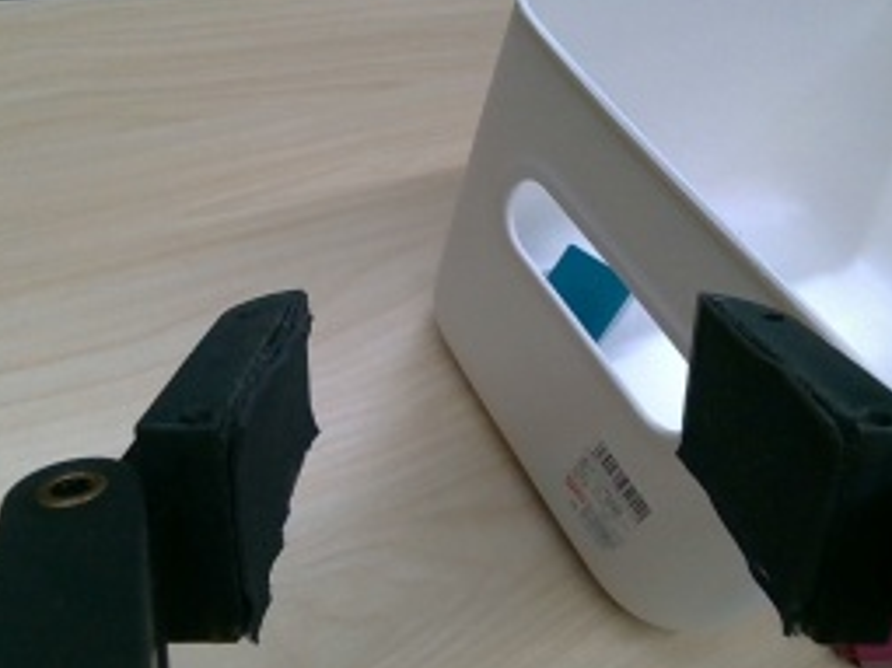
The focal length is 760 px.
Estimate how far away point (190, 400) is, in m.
0.08
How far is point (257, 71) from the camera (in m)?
0.40
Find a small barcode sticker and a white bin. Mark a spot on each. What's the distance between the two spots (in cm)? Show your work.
Small barcode sticker: pixel (610, 505), depth: about 22.8 cm
White bin: pixel (729, 141), depth: about 35.9 cm
Offset across the image: about 16.4 cm
Depth offset = 35.9 - 22.8 = 13.1 cm
Straight-line distance = sqrt(offset across the image^2 + depth offset^2) = sqrt(16.4^2 + 13.1^2) = 21.0 cm
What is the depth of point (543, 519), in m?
0.27
